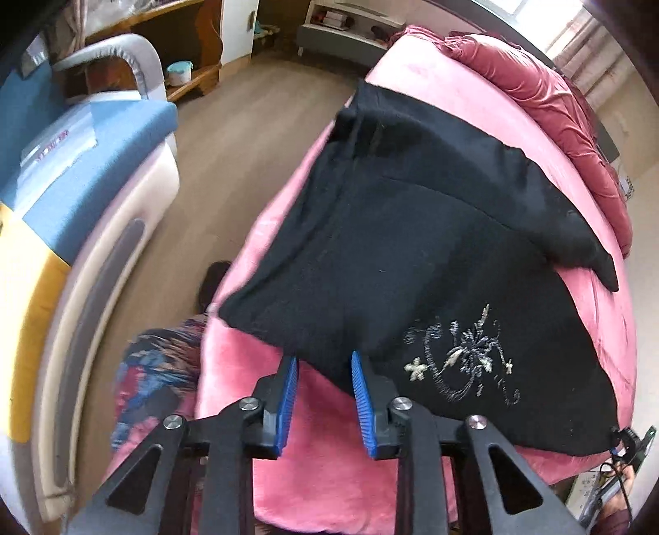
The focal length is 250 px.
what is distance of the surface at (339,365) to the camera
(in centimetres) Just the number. 13.5
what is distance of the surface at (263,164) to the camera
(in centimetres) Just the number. 75.7
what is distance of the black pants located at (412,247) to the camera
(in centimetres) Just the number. 16.0
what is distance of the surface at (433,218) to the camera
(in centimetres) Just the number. 16.9
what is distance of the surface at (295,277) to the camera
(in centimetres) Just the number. 15.0
